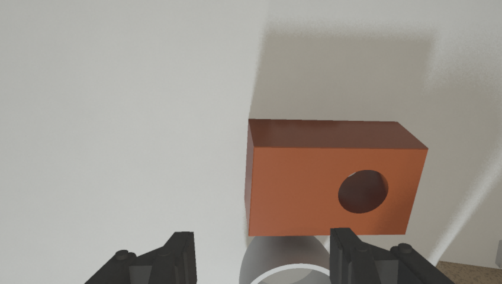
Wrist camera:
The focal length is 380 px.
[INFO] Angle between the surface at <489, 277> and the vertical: 0°
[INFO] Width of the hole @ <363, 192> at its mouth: 2.8cm
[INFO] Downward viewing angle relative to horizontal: 65°
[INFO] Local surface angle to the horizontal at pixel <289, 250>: 88°
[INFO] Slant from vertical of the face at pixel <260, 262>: 1°
